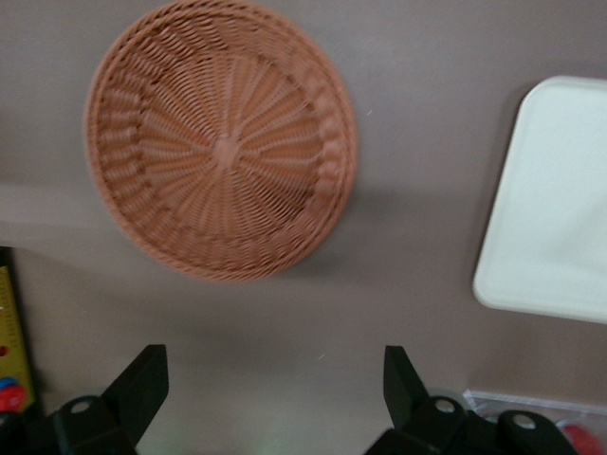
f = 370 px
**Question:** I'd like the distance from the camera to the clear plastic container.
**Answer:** Somewhere near 50.2cm.

